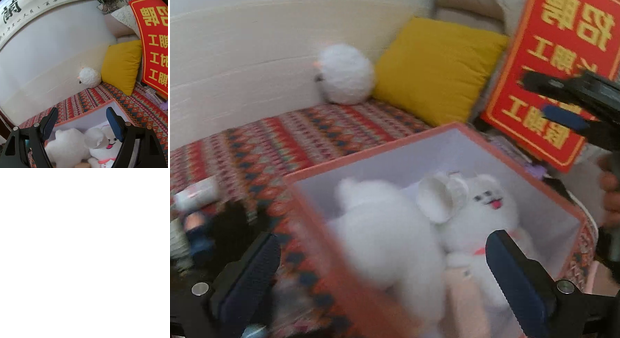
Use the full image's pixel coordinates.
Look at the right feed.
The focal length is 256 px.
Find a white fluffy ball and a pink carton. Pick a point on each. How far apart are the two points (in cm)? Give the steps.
White fluffy ball: at (347, 79), depth ≈ 67.8 cm
Pink carton: at (465, 315), depth ≈ 24.5 cm
Difference across the image ≈ 44.0 cm
Depth difference = 67.8 - 24.5 = 43.3 cm
Straight-line distance = sqrt(difference across the image^2 + depth difference^2) = sqrt(44.0^2 + 43.3^2) = 61.7 cm
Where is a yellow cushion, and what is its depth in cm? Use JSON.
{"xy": [437, 68], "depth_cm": 69.0}
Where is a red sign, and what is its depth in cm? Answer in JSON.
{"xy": [566, 62], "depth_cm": 50.1}
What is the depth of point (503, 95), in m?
0.653
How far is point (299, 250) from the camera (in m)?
0.348
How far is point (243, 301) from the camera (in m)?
0.061
